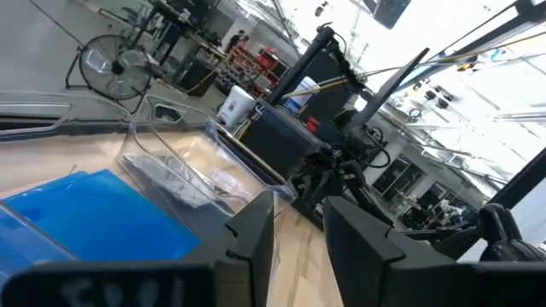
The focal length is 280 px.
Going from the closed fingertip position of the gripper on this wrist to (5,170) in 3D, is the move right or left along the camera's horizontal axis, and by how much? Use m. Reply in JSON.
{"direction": "left", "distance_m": 0.258}

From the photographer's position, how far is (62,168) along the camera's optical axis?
29.6 cm

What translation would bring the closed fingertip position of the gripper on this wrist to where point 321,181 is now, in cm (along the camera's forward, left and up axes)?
(53.5, -9.7, -3.9)

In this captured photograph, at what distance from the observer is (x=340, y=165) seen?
632 millimetres

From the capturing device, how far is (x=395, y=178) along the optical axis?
4.098 meters

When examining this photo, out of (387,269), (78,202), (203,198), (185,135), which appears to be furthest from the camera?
(185,135)

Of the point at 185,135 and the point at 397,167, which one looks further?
the point at 397,167

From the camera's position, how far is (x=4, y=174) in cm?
24.9

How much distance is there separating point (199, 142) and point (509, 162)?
472.6cm

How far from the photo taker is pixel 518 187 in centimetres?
66.0

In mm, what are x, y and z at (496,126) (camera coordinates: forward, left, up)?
(3818, -3085, 414)

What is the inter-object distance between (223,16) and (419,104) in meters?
3.109

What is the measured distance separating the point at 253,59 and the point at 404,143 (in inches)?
99.46

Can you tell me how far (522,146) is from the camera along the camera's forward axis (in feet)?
12.063

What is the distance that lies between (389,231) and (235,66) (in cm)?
392.7

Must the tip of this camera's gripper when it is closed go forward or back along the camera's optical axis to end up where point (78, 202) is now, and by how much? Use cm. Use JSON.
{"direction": "forward", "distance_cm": 14.8}

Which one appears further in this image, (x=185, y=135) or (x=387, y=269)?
(x=185, y=135)

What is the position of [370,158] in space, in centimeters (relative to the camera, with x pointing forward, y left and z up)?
(64.9, -22.4, -0.5)

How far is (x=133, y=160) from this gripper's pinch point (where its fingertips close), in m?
0.345

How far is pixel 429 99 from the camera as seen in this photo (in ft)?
13.177

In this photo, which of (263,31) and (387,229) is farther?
(263,31)

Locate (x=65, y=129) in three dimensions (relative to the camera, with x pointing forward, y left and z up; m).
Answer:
(0.346, 0.266, 0.034)

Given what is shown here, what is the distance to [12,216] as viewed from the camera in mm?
214

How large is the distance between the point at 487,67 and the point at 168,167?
14.098 ft

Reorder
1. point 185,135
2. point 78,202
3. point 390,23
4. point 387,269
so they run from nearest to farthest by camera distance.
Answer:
point 387,269 < point 78,202 < point 185,135 < point 390,23

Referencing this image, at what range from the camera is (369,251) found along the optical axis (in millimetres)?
67

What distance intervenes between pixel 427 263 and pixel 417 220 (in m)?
4.528
